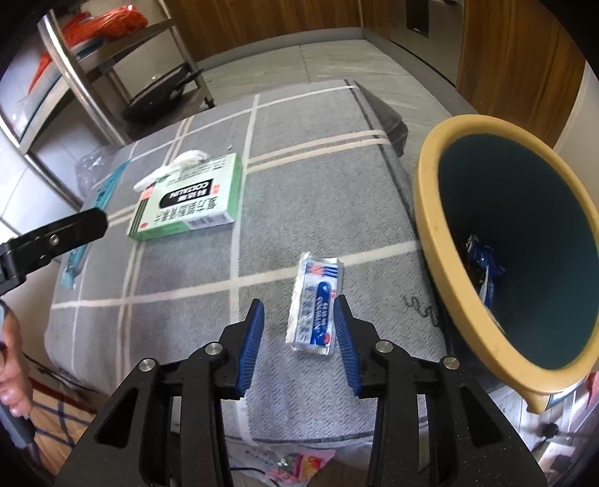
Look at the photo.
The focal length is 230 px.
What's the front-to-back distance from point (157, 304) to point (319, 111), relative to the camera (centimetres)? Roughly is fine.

7 cm

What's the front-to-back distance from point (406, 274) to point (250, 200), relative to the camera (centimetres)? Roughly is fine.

6 cm

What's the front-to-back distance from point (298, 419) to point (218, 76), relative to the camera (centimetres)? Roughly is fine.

90 cm

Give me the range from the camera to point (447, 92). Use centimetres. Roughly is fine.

50 cm

